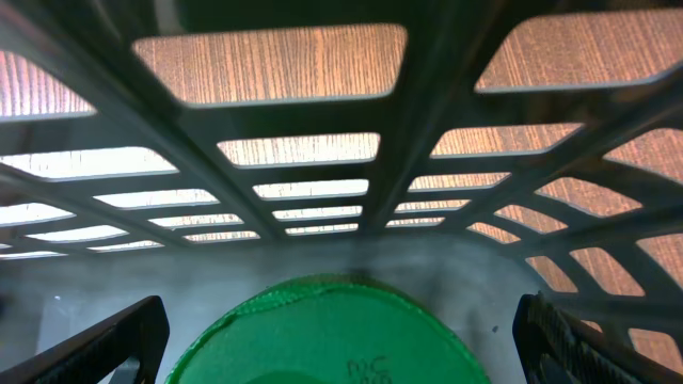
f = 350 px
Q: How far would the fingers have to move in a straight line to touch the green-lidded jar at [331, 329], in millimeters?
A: 31 millimeters
